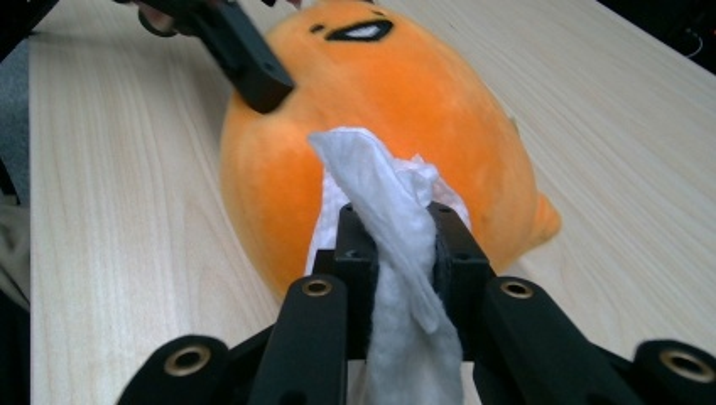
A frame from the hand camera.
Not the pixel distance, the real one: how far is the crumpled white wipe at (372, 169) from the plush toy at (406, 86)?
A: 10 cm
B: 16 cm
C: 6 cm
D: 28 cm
C
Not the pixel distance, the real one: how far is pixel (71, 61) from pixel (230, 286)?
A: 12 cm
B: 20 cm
B
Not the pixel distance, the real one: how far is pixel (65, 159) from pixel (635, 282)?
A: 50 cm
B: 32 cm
B
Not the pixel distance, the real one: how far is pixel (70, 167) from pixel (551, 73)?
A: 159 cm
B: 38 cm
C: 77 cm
B
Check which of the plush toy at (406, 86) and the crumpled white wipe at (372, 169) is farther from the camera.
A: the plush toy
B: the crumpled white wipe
A
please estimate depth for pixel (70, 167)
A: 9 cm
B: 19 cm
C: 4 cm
B
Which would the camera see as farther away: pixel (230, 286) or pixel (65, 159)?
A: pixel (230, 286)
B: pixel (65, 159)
B
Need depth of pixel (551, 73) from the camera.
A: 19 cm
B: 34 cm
B
